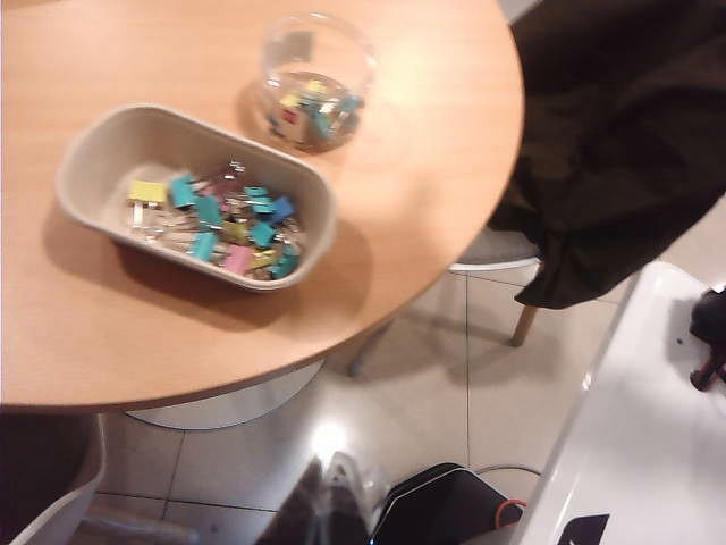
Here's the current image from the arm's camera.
How far ahead along the tool axis is the yellow clip at x=148, y=192 from the TCP? Roughly is fine. Don't use digits.
Answer: twelve inches
Do we move right or left to line up with the yellow clip at x=148, y=192?
Answer: left
